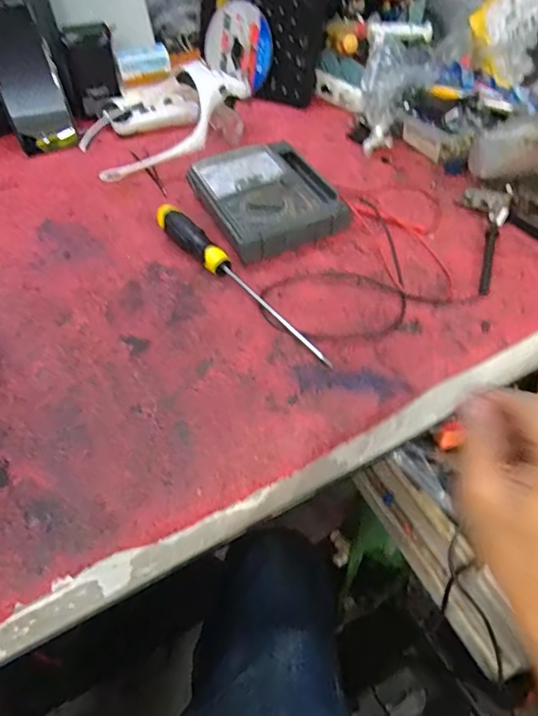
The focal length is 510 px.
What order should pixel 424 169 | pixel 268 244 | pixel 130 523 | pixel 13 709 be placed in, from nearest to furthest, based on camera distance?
1. pixel 130 523
2. pixel 268 244
3. pixel 424 169
4. pixel 13 709

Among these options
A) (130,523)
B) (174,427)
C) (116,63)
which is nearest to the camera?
(130,523)

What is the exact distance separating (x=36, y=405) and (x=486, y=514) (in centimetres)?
32.6

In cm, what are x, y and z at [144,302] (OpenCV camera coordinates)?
(-11.5, -5.1, 46.7)

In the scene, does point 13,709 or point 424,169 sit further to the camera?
point 13,709

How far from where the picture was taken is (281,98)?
69.8 cm

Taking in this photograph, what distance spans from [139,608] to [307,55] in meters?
0.973

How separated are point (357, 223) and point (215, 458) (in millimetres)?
292

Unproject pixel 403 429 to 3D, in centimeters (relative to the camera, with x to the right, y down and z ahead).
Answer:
(11.7, 6.2, 44.3)

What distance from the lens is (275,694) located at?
45.4 cm

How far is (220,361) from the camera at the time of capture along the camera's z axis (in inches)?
16.39

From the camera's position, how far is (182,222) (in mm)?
502

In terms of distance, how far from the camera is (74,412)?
1.272 ft

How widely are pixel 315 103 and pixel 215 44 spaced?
0.543ft

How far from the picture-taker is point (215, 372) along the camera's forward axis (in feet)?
1.339

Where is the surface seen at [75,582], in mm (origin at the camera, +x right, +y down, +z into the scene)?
(-125, 145, 329)

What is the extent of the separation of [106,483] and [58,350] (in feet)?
0.460

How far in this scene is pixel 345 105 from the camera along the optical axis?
2.253 feet

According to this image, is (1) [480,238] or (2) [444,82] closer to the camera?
(1) [480,238]

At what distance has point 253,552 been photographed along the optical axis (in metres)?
0.586

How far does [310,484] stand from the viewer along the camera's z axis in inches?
16.76

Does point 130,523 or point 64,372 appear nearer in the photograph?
point 130,523

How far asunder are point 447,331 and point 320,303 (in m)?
0.111
